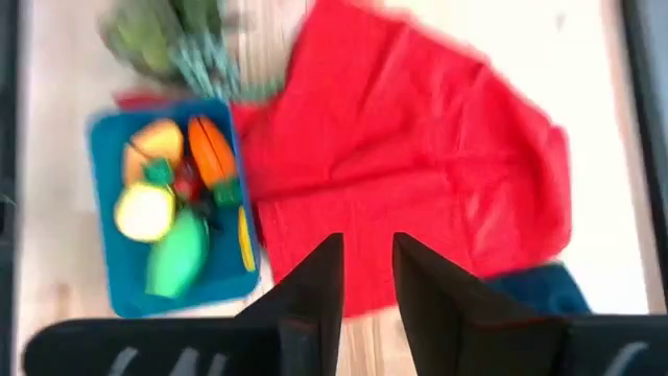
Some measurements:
Holding the thin yellow stick @ (x=244, y=238) still, which way must the gripper be shifted, right or left as the camera sees it, to end up at the thin yellow stick @ (x=244, y=238)? left
Would pushing the thin yellow stick @ (x=244, y=238) toward the gripper mean moving it leftward in the camera's view? no
Would telling the robot to swing its gripper leftward in the camera frame send it toward it or away from it, with respect to the red-orange carrot @ (x=212, y=148)? toward it
